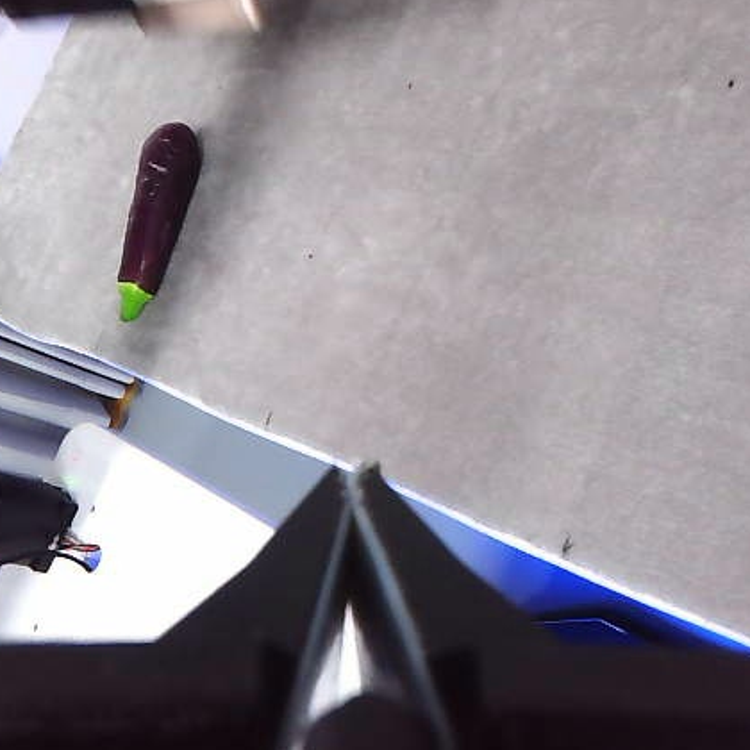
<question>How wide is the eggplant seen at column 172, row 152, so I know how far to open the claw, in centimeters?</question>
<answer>~4 centimeters</answer>
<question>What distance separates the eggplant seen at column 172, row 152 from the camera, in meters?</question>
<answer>~0.66 meters</answer>
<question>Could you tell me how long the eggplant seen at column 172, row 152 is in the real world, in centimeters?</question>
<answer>~16 centimeters</answer>
